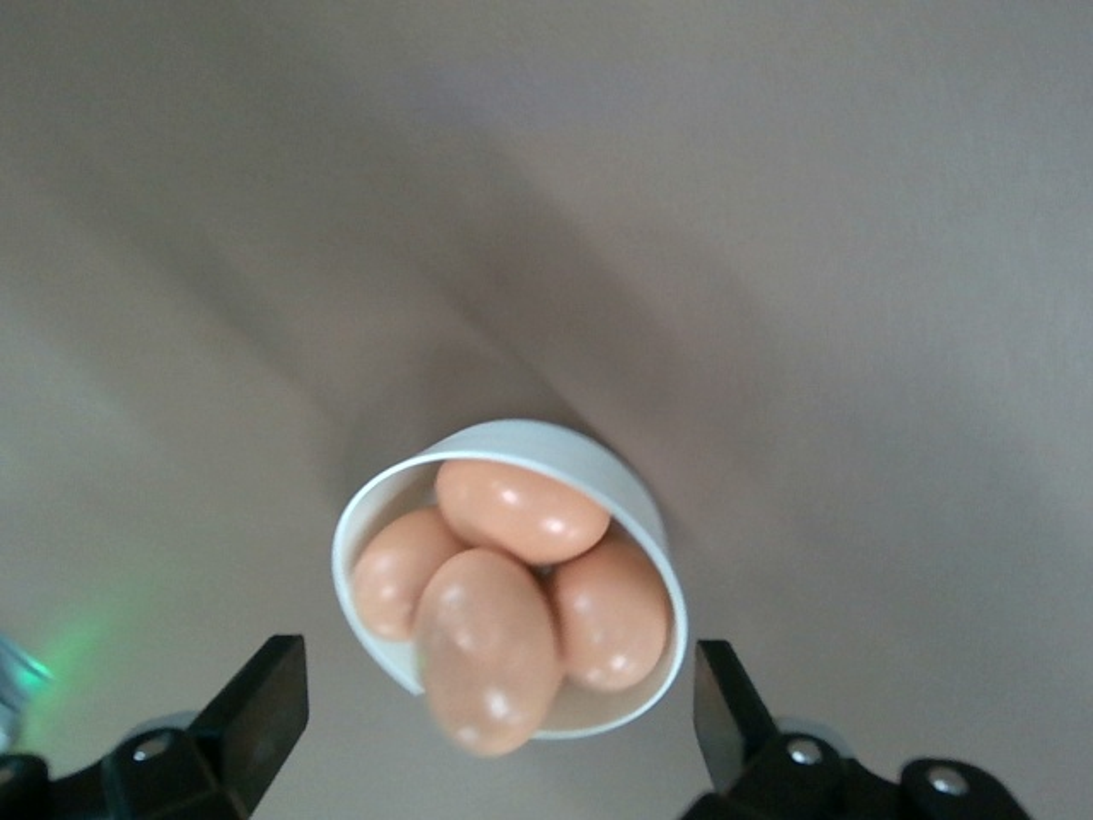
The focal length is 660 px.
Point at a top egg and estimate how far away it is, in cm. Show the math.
Pixel: (487, 650)
Endpoints: (469, 550), (506, 752)
Apparent size = √((506 - 469)² + (752 - 550)²) = 205 px
Actual size ≈ 6.0 cm
Distance from the camera = focal length × actual size / apparent size = 660 × 6.0 / 205 = 19.3 cm
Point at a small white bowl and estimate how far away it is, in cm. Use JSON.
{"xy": [636, 511], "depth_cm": 20.6}
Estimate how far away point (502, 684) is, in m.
0.192
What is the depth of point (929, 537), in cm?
21.7
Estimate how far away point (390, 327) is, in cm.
23.2
